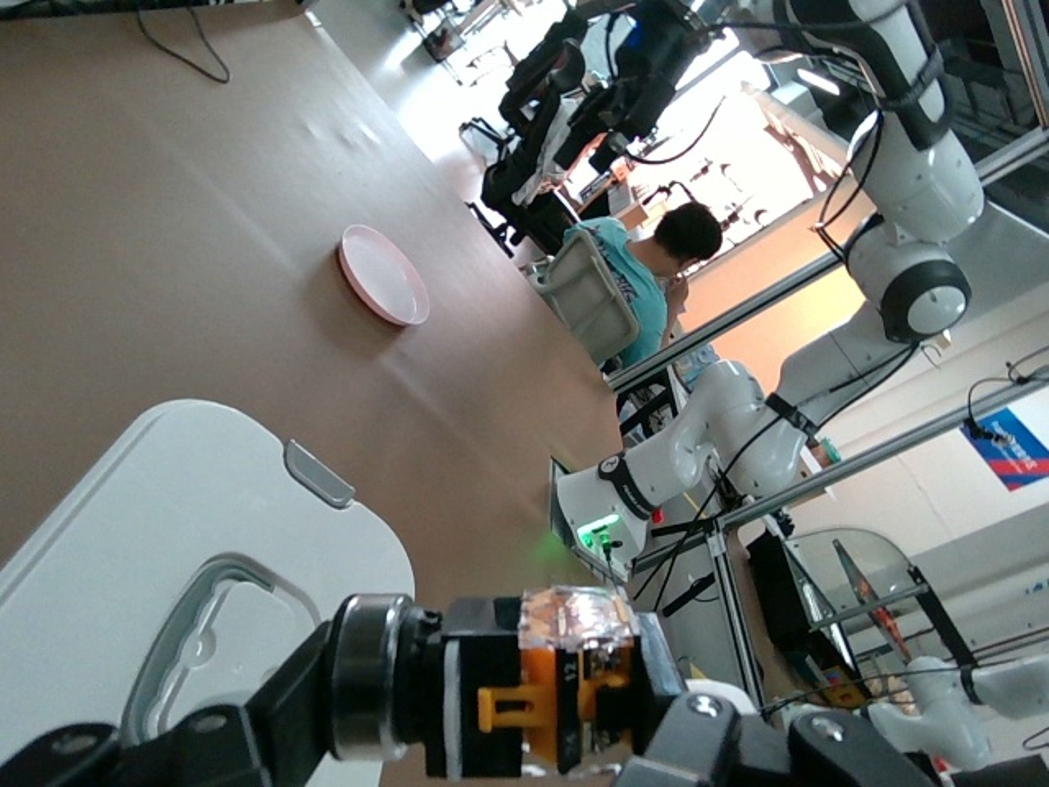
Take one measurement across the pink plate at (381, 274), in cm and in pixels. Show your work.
True size ≈ 18.5 cm
Edge pixels: (342, 236), (425, 318)
Size in pixels = √((425 - 342)² + (318 - 236)²) = 117 px
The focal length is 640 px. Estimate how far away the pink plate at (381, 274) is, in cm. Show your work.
Distance from the camera = focal length · true size / size in pixels = 640 · 18.5 / 117 = 101.2 cm
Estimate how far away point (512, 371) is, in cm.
129.9
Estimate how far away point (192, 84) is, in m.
0.879
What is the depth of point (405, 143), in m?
1.464
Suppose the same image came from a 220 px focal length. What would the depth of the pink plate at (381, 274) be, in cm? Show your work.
Distance from the camera = focal length · true size / size in pixels = 220 · 18.5 / 117 = 34.8 cm
